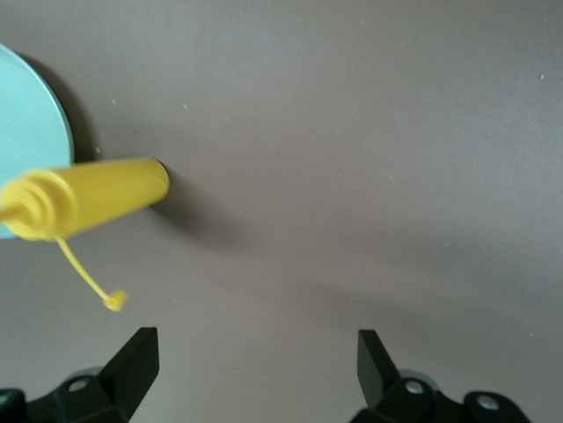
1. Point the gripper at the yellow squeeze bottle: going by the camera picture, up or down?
up
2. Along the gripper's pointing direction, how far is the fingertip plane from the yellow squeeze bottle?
5.0 centimetres
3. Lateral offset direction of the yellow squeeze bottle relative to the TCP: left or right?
left
